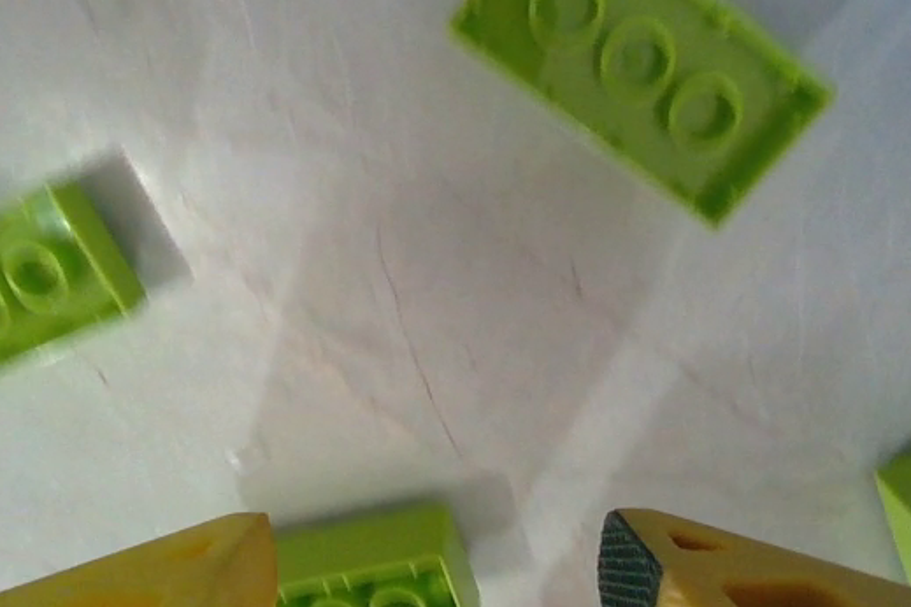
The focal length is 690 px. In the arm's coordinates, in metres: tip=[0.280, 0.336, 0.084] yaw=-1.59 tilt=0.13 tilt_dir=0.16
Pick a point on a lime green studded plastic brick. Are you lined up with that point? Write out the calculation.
Lime green studded plastic brick: pixel (585, 7)
Spot straight below the gripper: (442, 343)
Gap right in the image: about 0.026 m
Gap up in the image: about 0.071 m
Image right, in the arm's axes = (cos(yaw), sin(yaw)) = (cos(-1.59), sin(-1.59)) = (-0.019, -1.000)
Image up, in the arm's axes = (-sin(yaw), cos(yaw)) = (1.000, -0.019)
Move = gap right * image right + gap up * image up = 0.026 * (-0.019, -1.000) + 0.071 * (1.000, -0.019) = (0.071, -0.027) m
Target = tip + move = (0.280, 0.336) + (0.071, -0.027) = (0.351, 0.309) m
Distance to move = sqrt(0.071^2 + (-0.027)^2) = 0.076 m
Lined up (within 0.02 m)? 0.076 >= 0.02, so no
